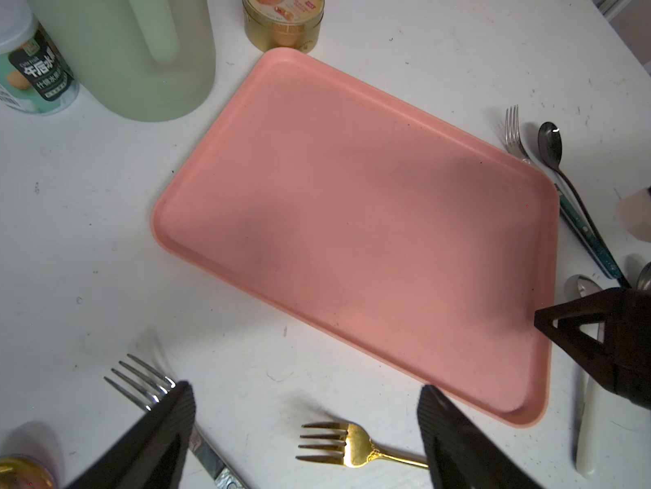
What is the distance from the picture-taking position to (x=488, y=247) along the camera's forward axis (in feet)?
1.002

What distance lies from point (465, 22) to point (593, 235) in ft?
1.125

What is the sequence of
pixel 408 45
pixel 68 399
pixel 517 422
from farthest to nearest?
pixel 408 45
pixel 517 422
pixel 68 399

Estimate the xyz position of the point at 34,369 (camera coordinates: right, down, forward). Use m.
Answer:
(-0.215, 0.087, 0.190)

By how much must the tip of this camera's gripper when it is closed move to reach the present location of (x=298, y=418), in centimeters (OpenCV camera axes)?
(-1.6, 8.0, 12.1)

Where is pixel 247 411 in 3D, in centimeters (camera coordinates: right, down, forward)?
(-6.1, 12.1, 21.1)

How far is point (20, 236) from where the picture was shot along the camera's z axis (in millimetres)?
214

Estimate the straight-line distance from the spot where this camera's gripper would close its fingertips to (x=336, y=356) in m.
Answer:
0.148

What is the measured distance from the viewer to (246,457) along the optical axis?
0.202m

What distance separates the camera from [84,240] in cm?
22.4

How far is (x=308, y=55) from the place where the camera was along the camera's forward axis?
1.142 feet

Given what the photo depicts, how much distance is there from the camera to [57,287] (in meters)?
0.209

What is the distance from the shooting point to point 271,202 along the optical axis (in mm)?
268

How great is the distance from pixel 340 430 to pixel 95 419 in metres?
0.181

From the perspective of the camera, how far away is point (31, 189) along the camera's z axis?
0.227m

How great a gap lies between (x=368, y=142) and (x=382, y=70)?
0.120m

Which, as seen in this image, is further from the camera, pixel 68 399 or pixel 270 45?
pixel 270 45

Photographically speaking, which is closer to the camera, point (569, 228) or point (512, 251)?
point (512, 251)

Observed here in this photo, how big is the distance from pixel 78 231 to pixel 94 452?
0.161 metres

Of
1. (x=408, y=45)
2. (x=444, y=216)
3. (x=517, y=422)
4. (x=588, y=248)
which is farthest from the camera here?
(x=408, y=45)

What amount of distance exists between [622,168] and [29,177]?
692 millimetres

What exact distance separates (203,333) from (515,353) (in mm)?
286

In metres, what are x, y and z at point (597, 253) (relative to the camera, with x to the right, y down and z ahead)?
(0.306, 0.009, 0.329)

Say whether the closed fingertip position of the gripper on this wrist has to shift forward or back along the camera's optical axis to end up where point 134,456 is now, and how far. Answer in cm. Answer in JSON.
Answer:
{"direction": "back", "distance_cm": 3.3}

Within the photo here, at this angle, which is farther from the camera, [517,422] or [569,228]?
[569,228]

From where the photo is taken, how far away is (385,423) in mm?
230

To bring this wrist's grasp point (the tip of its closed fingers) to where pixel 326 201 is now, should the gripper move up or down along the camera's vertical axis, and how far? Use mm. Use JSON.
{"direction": "up", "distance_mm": 91}
